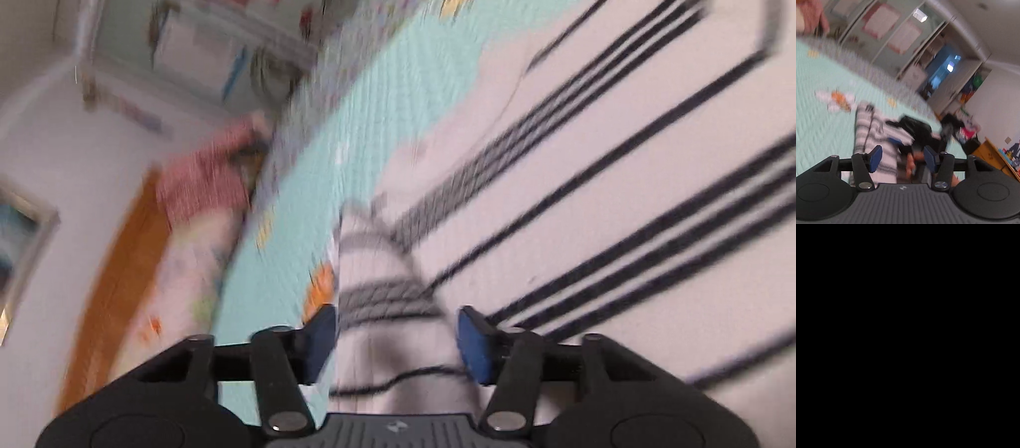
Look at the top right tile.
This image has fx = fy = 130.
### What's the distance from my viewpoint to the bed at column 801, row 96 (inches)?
10.7 inches

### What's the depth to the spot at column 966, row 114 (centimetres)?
220.1 centimetres

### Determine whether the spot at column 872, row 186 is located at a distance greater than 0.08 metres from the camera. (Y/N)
N

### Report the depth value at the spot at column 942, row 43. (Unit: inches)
93.4 inches

